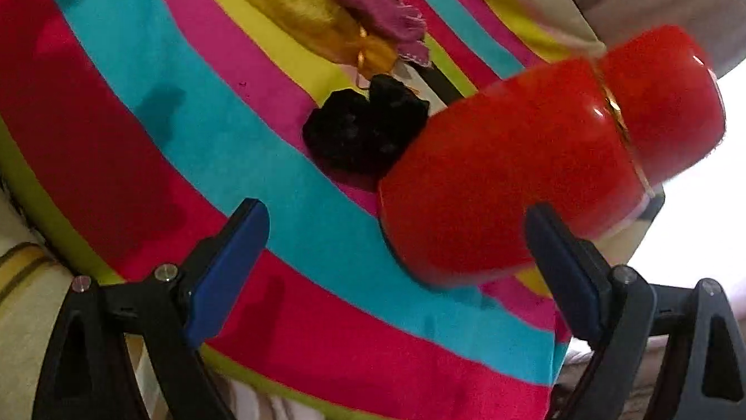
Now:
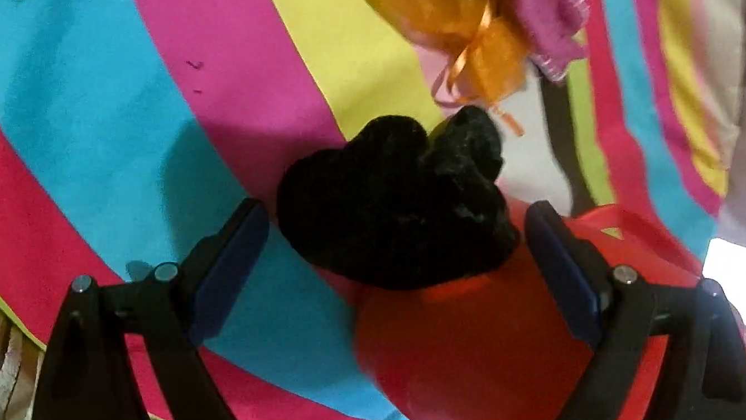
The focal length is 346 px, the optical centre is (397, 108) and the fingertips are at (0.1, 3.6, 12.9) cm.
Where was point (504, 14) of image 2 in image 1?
[372, 30]
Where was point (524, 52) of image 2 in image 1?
[397, 52]
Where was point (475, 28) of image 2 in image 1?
[361, 40]
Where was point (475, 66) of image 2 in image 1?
[369, 58]
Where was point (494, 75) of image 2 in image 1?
[381, 58]
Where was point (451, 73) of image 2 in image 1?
[359, 69]
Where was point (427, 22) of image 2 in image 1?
[338, 46]
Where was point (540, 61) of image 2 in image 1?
[409, 57]
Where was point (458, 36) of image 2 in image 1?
[355, 47]
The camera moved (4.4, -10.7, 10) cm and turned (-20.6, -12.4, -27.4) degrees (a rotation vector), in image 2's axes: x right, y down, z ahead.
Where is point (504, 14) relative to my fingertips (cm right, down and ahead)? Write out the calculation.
Same point in image 1: (372, 30)
Lens distortion: small
Without the rotation = (372, 30) rotated by (20.6, 12.4, 27.4) degrees = (527, -102)
Parallax in y = -102 − 14 = -116 px
Pixels from centre = -102 − 108 = -210 px
Depth = (focal length × move down − pixels from centre × move ahead) ÷ parallax = (346 × (-10.7) − (-210) × 10) ÷ (-116) = (-3702.2 − (-2100)) ÷ (-116) = -1602.2 ÷ (-116) = 13.8 cm
Right of the camera ≈ 4.5 cm
Down from the camera ≈ -4.0 cm
From the fingertips = (right, down, depth) − fingertips = (4.5, -4.0, 13.8) − (0.1, 3.6, 12.9) = (4.4, -7.6, 0.9) cm
Would the fingertips close on that exact spot? no
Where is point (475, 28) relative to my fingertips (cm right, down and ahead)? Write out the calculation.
Same point in image 1: (361, 40)
Lens distortion: small
Without the rotation = (361, 40) rotated by (20.6, 12.4, 27.4) degrees = (509, -95)
Parallax in y = -95 − 28 = -123 px
Pixels from centre = -95 − 108 = -203 px
Depth = (focal length × move down − pixels from centre × move ahead) ÷ parallax = (346 × (-10.7) − (-203) × 10) ÷ (-123) = (-3702.2 − (-2030)) ÷ (-123) = -1672.2 ÷ (-123) = 13.6 cm
Right of the camera ≈ 3.2 cm
Down from the camera ≈ -3.3 cm
From the fingertips = (right, down, depth) − fingertips = (3.2, -3.3, 13.6) − (0.1, 3.6, 12.9) = (3.1, -6.9, 0.7) cm
Would the fingertips close on that exact spot? no
